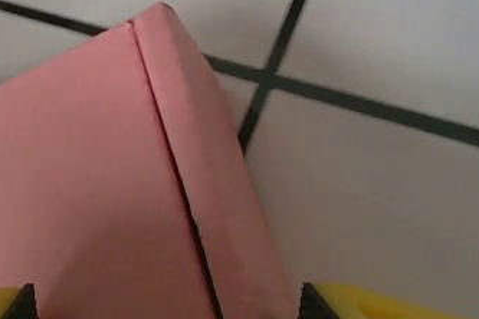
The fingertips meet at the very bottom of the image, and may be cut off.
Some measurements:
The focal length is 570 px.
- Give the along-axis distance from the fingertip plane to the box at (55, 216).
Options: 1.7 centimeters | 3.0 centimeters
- 1.7 centimeters
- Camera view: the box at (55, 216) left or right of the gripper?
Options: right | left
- left
